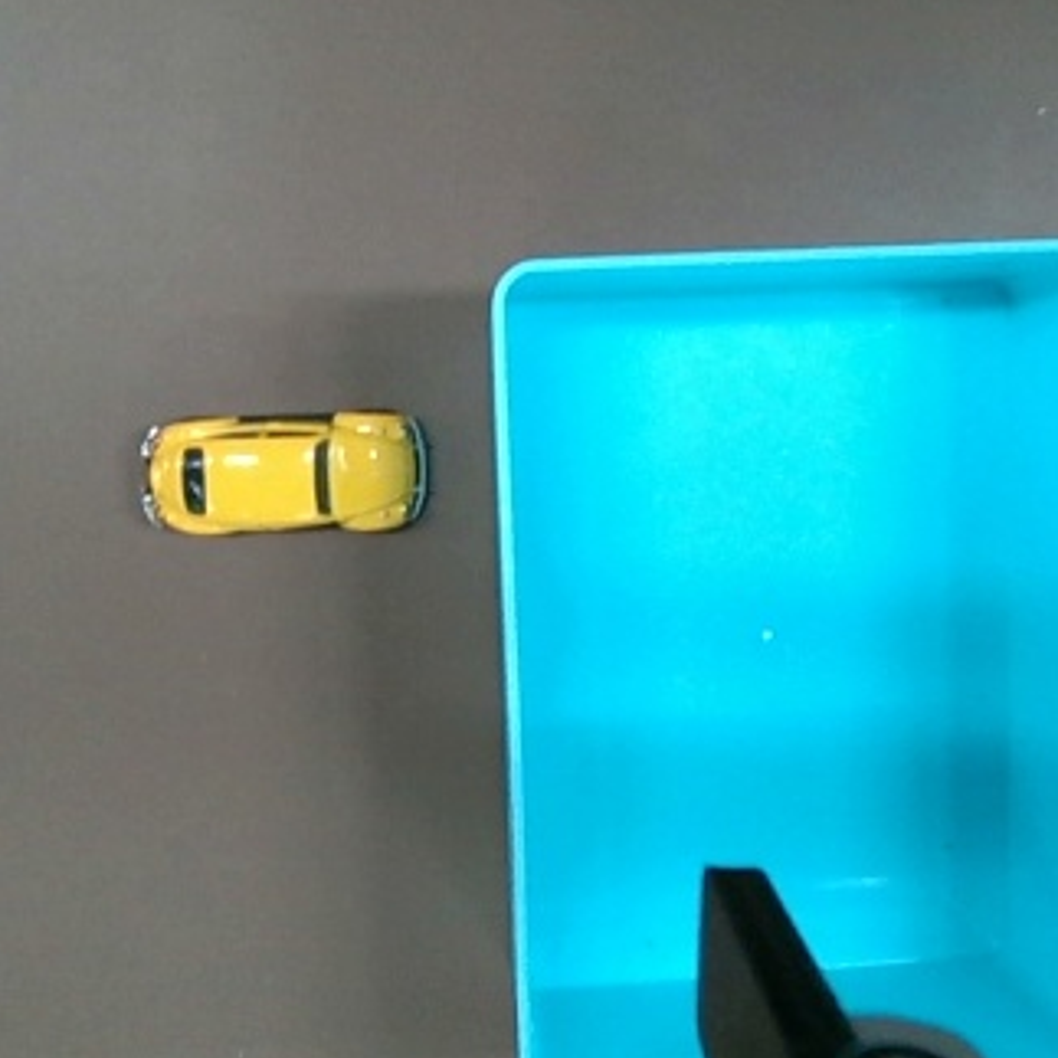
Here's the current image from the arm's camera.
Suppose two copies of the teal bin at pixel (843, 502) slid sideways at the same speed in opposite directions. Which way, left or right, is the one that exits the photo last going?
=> left
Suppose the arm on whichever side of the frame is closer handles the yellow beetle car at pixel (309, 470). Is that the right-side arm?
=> no
